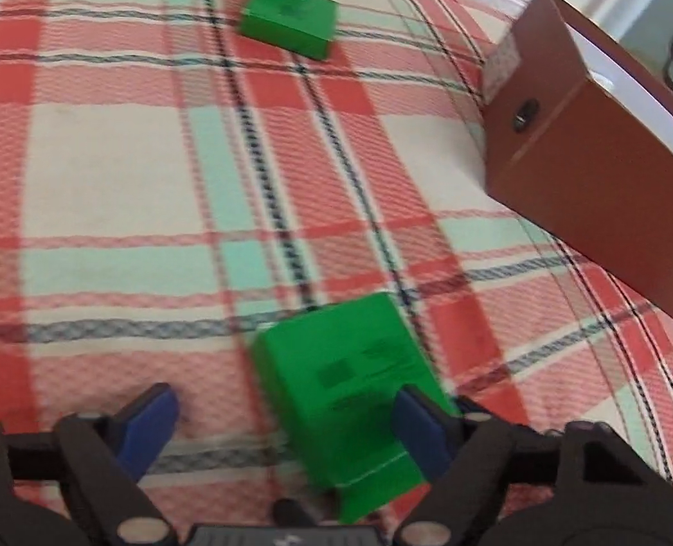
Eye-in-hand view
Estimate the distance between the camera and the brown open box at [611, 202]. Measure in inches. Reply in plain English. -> The brown open box at [611, 202] appears at a camera distance of 10.3 inches.
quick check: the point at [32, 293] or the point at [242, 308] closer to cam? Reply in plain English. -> Looking at the point at [32, 293] and the point at [242, 308], the camera sits closer to the point at [32, 293].
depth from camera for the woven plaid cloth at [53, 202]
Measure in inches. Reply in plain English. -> The distance between the lens and the woven plaid cloth at [53, 202] is 6.4 inches.
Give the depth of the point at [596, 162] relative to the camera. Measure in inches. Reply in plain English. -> In this image, the depth of the point at [596, 162] is roughly 9.6 inches.
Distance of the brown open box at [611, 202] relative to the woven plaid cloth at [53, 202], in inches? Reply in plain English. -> The vector from the woven plaid cloth at [53, 202] to the brown open box at [611, 202] has a length of 11.8 inches.
